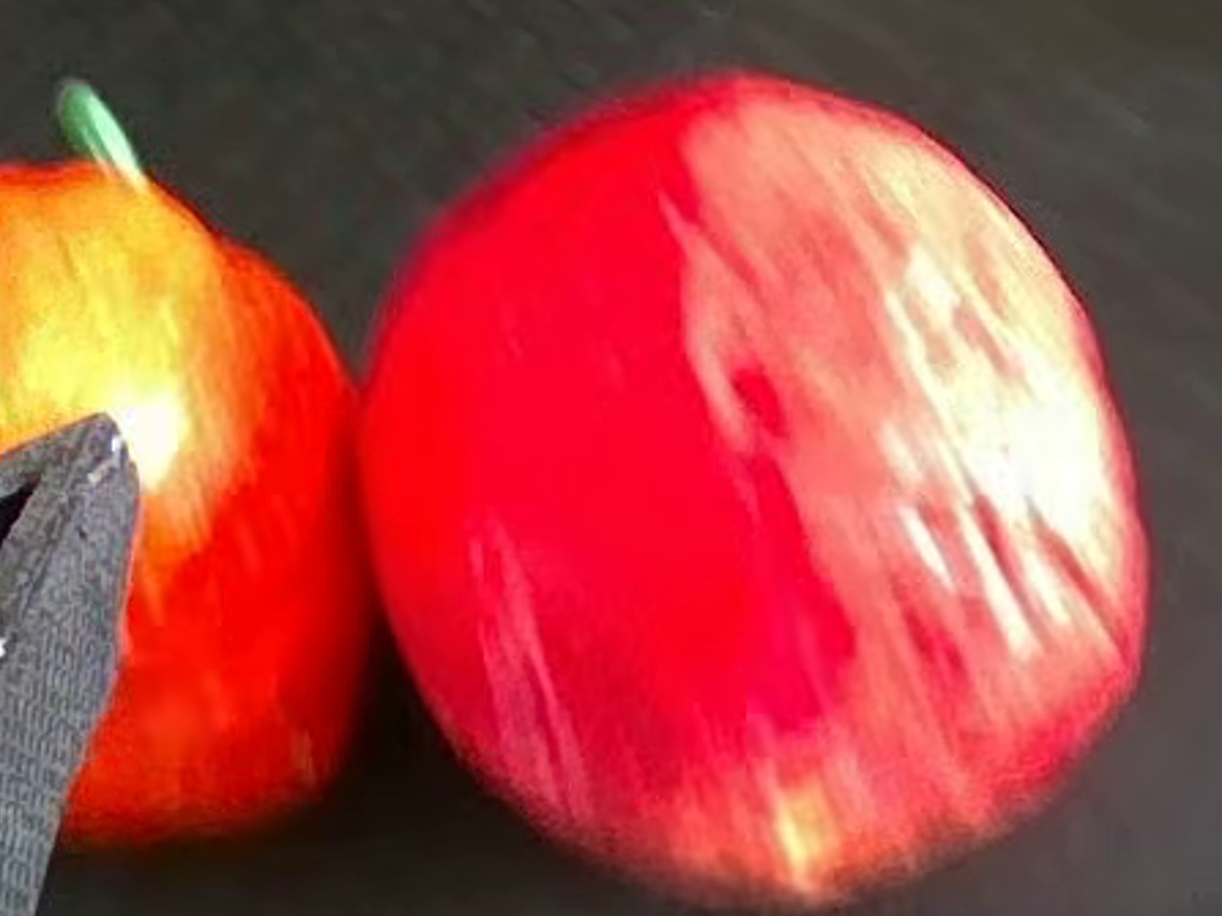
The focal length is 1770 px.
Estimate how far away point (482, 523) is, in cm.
16.7
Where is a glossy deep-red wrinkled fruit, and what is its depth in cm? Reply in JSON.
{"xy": [736, 438], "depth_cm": 15.5}
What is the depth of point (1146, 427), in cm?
22.9
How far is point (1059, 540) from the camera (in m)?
0.158
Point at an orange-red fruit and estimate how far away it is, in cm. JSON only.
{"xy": [9, 302], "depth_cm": 17.6}
